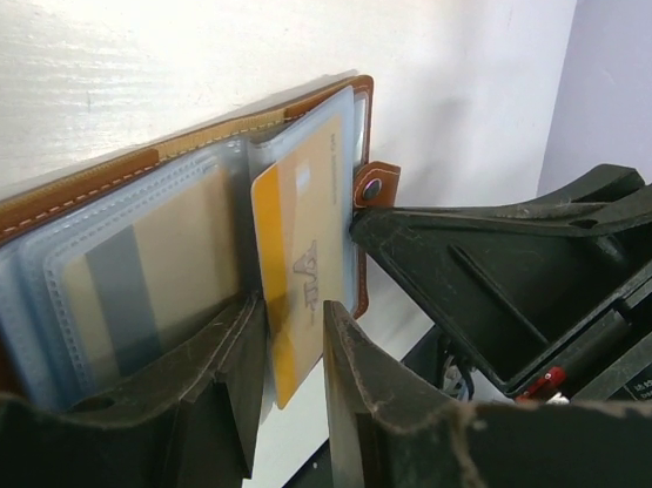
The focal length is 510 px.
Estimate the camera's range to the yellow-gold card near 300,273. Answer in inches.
6.4 inches or so.
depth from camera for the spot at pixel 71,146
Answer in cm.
Somewhere near 9.5 centimetres.
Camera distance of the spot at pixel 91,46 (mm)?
The depth is 95 millimetres.
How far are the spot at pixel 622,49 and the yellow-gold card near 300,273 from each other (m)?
~0.616 metres
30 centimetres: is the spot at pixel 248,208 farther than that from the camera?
no
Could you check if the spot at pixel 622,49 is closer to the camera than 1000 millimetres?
yes
